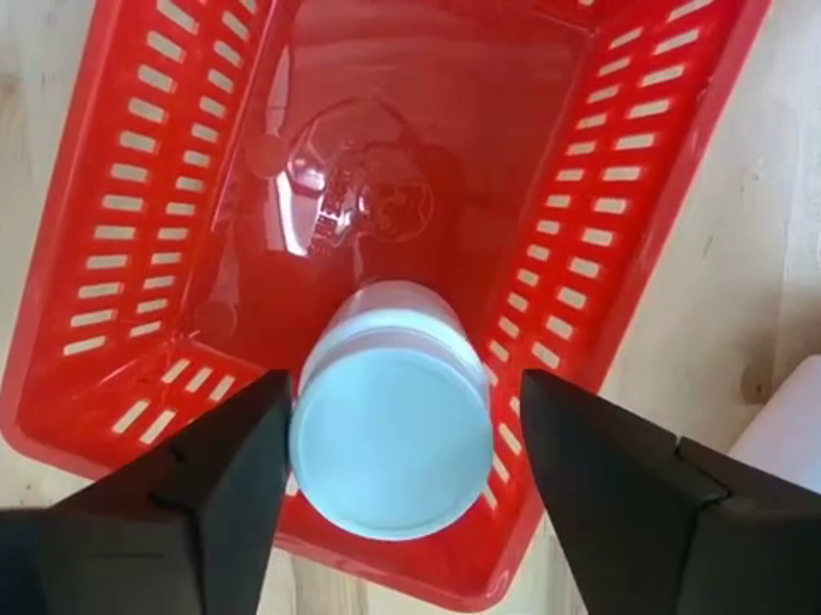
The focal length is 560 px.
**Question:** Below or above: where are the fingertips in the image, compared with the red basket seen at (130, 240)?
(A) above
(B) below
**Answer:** (B) below

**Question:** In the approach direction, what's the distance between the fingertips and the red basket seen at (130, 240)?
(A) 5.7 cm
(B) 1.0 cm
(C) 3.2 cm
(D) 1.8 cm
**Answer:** (C) 3.2 cm

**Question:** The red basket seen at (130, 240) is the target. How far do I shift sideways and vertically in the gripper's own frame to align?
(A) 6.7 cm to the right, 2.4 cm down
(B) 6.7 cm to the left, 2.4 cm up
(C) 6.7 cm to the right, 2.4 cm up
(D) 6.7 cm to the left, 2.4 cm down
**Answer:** (B) 6.7 cm to the left, 2.4 cm up

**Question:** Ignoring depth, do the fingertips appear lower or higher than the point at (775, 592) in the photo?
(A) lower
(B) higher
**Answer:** (B) higher

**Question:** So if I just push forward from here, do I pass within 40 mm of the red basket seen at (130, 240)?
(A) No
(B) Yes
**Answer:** (A) No

